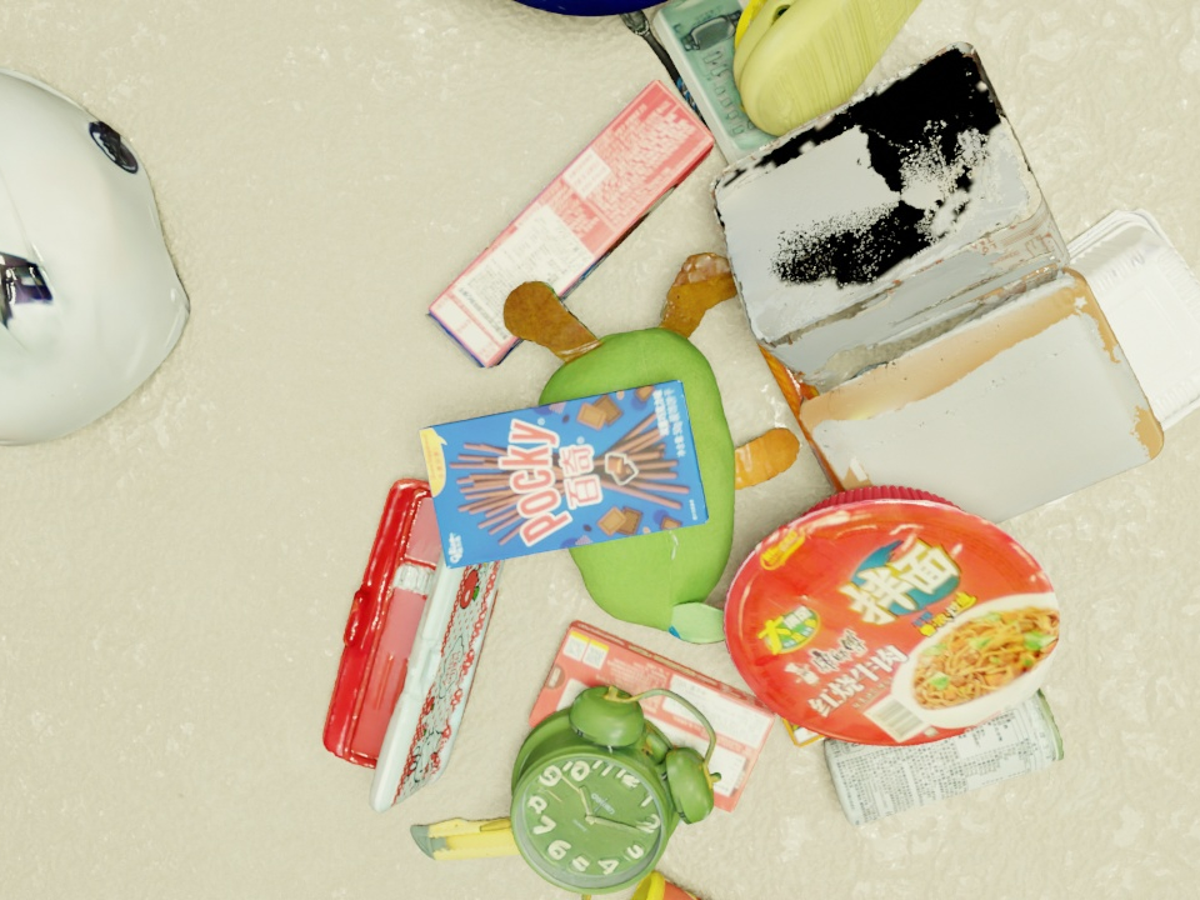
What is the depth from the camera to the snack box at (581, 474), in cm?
67.0
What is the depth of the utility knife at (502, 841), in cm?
79.6
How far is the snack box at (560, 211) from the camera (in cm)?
73.8
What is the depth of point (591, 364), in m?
0.684
